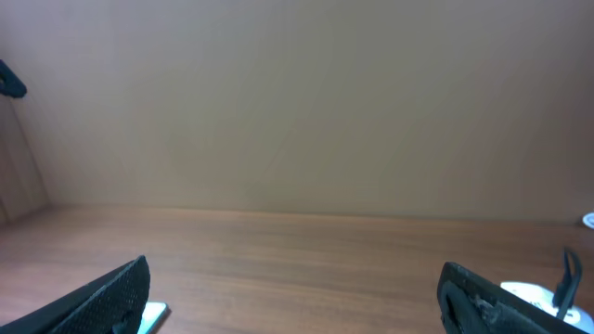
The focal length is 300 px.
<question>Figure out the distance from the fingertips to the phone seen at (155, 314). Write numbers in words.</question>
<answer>forty-two centimetres</answer>
